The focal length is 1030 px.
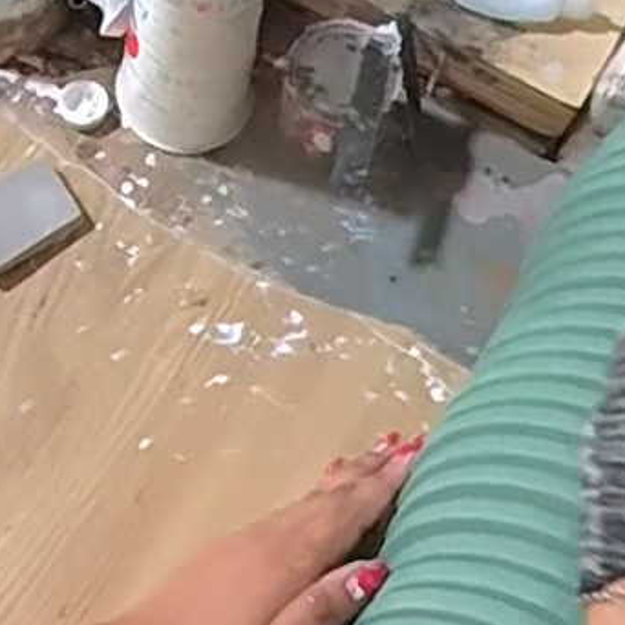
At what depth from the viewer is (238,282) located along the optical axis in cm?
60.2

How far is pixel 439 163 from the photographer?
643 millimetres

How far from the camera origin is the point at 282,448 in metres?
0.575

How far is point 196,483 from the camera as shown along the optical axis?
1.854ft

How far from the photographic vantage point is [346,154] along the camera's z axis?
56.1 centimetres

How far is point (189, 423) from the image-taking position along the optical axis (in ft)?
1.891

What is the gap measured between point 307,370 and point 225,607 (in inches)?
5.92

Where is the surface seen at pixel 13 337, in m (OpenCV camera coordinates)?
(-0.169, 0.015, 0.577)

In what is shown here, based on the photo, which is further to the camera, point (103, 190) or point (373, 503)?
point (103, 190)

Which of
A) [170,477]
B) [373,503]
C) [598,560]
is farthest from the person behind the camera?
[170,477]

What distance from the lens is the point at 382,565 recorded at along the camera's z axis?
490mm

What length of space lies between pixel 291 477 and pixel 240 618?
0.324ft

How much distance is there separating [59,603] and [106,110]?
11.33 inches

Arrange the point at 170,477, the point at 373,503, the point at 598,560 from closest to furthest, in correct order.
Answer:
the point at 598,560 → the point at 373,503 → the point at 170,477

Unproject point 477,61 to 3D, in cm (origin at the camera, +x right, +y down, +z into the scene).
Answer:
(9.3, -14.2, 58.7)

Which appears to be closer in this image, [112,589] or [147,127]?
[112,589]

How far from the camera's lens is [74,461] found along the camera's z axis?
55.9 centimetres

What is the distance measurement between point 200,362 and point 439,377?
134mm

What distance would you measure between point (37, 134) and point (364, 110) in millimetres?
203

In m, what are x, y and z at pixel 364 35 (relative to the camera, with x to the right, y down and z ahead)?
(0.030, -0.156, 0.580)

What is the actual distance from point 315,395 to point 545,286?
142mm

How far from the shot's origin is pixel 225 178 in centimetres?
62.8

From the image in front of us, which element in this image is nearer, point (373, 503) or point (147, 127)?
point (373, 503)
